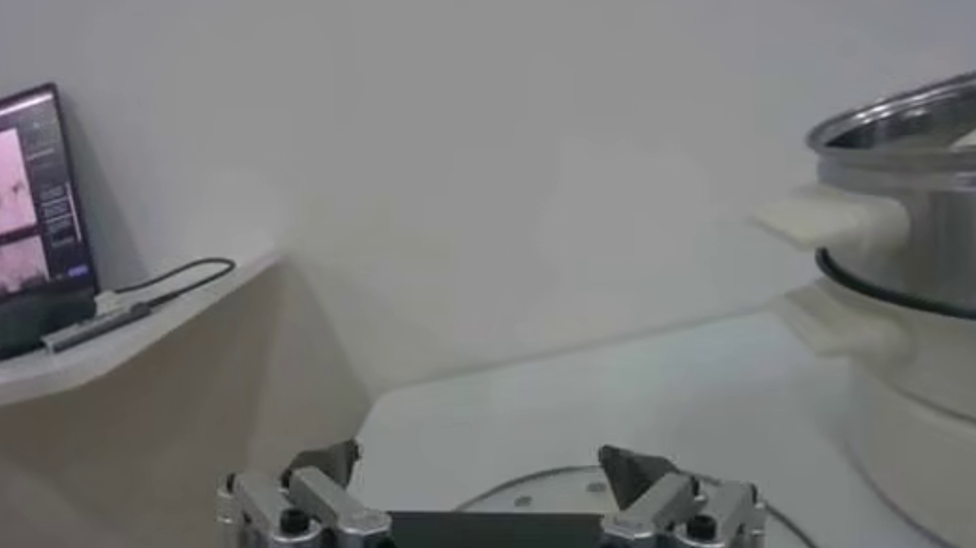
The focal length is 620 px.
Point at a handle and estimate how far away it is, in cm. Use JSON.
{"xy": [826, 216], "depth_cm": 30.5}
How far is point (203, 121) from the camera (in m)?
0.730
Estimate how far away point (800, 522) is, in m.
0.378
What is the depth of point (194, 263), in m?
0.722
